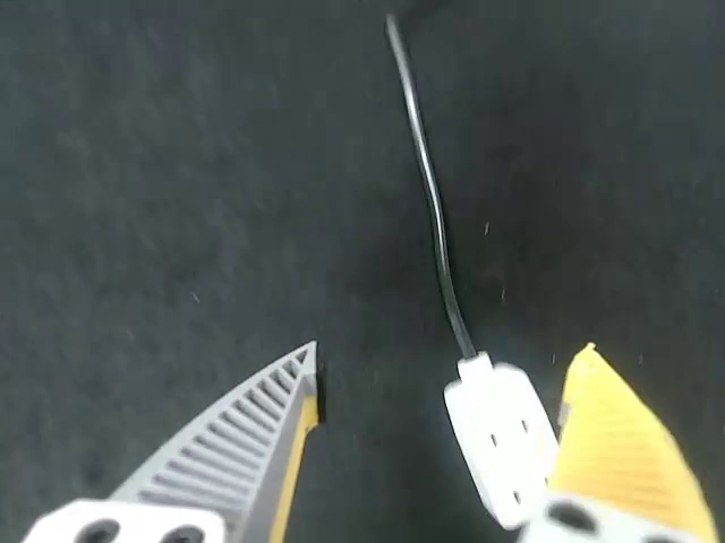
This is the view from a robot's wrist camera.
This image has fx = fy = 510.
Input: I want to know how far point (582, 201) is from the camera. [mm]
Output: 194mm
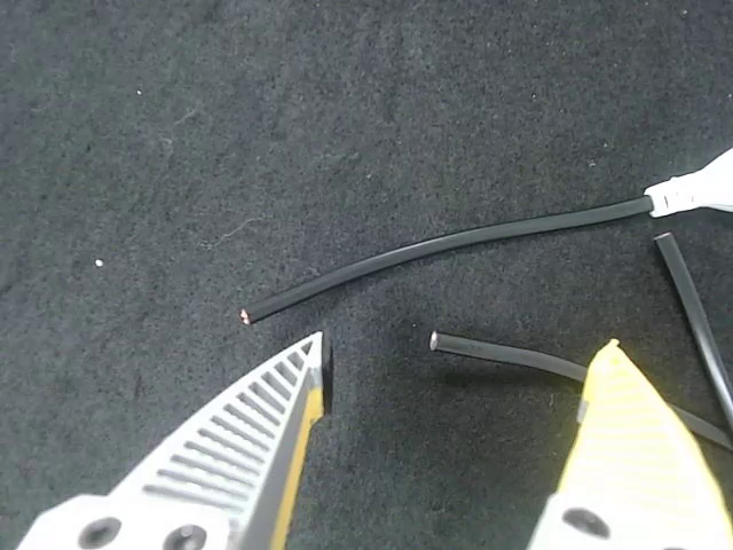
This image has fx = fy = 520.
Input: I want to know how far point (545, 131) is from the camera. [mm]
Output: 165mm
